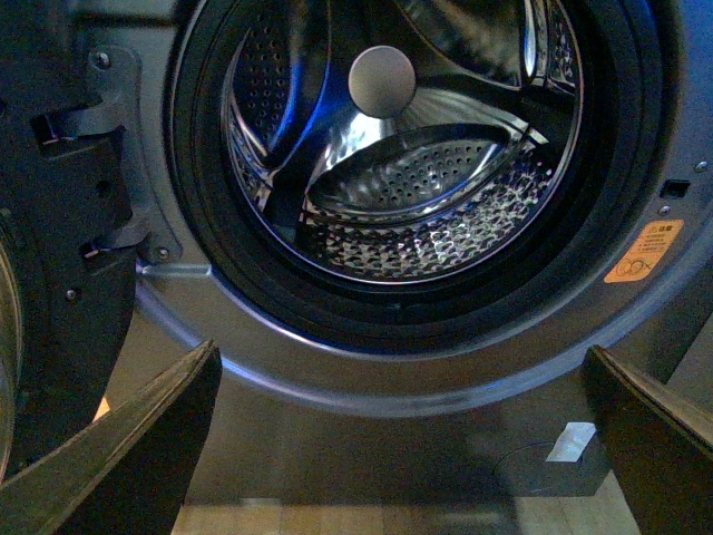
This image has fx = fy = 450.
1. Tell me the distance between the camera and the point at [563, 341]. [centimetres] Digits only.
43.3
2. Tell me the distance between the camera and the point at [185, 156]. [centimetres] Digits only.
32.4
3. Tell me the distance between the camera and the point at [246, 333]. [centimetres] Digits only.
41.6
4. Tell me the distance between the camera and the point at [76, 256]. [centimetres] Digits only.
28.7
